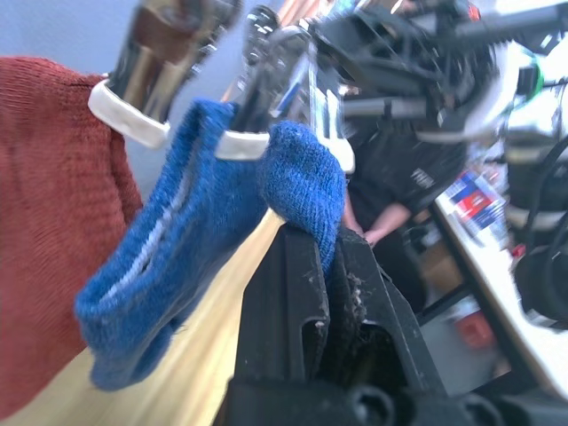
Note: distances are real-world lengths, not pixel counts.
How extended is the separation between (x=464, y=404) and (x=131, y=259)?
0.096 metres

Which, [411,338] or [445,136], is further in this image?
[445,136]

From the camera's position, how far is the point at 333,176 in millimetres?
80

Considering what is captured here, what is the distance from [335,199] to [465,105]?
12.2 centimetres

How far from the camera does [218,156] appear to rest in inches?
4.68

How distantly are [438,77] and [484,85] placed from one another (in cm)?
3.6

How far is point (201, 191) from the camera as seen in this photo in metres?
0.117

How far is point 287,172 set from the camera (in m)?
0.080

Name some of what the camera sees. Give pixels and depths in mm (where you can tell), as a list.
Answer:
- blue sock (177,258): 110 mm
- clip (243,134)

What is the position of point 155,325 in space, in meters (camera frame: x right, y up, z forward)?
(-0.045, -0.040, 0.121)

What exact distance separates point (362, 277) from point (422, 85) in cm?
10.5

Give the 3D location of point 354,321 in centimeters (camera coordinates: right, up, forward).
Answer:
(1.2, -1.9, 6.1)

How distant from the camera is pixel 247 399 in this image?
0.047 meters

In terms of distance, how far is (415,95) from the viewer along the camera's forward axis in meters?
0.148

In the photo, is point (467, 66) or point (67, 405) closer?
point (467, 66)

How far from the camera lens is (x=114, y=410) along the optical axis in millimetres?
240

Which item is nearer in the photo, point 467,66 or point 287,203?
point 287,203

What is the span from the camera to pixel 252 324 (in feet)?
0.199
